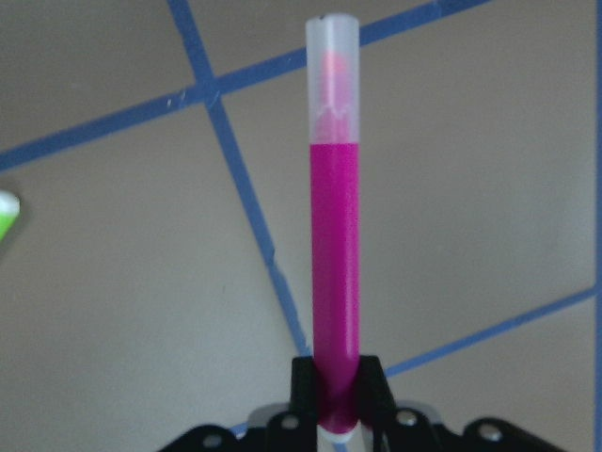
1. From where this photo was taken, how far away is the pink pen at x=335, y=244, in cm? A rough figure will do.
About 13 cm from the camera.
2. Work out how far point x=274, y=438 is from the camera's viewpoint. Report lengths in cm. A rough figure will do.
Maybe 11 cm.
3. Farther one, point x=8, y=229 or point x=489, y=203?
Farther: point x=489, y=203
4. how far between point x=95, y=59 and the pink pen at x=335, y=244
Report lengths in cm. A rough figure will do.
Around 18 cm, point to point.
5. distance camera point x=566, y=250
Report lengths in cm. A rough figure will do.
Estimated at 32 cm.
